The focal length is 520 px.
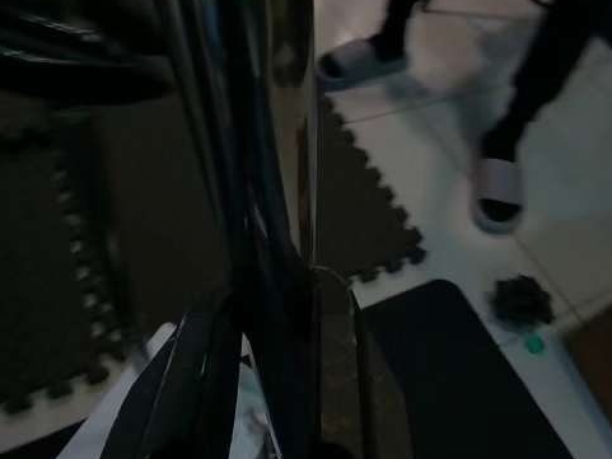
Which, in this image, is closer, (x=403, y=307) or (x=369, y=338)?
(x=369, y=338)

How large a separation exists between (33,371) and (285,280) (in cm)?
72.3

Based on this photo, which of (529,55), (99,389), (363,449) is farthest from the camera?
(529,55)

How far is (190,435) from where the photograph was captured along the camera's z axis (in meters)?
0.068

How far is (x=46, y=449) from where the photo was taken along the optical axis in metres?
0.636

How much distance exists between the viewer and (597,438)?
72.4 cm

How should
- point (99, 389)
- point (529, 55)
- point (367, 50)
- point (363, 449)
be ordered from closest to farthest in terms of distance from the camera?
point (363, 449) → point (99, 389) → point (529, 55) → point (367, 50)

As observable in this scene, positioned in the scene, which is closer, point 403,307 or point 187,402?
point 187,402

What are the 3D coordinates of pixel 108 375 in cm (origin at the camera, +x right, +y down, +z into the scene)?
(-26.8, 19.9, 70.5)

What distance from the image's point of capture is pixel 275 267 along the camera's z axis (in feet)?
0.282

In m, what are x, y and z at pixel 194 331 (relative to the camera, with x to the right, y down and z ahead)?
(-0.018, 0.016, 0.082)

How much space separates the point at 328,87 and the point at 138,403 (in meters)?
1.049

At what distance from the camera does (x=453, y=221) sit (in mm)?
917

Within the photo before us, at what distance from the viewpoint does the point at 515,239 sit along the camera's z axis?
2.996 ft

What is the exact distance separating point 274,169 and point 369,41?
1110mm

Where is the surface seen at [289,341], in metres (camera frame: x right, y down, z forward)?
(-0.003, 0.021, 0.094)

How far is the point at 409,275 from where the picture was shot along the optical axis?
0.843m

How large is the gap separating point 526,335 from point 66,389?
68.1 cm

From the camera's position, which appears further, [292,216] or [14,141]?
[14,141]

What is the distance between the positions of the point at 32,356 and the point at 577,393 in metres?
0.787

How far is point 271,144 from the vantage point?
0.071 metres

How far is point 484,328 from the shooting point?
2.622 feet

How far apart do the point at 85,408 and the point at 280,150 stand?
719 mm
